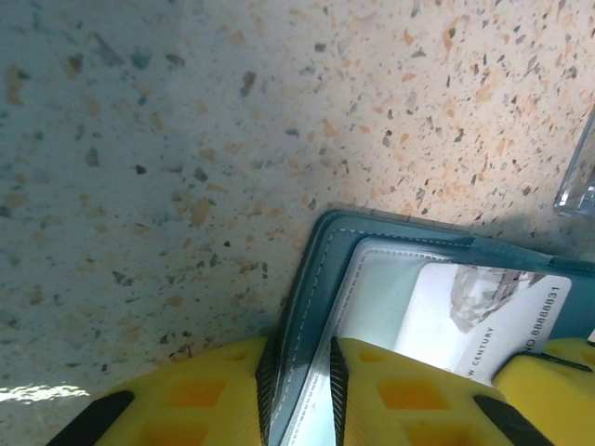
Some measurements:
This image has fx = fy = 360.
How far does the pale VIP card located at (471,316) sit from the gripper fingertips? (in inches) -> The fingertips are 2.2 in from the pale VIP card located at (471,316).
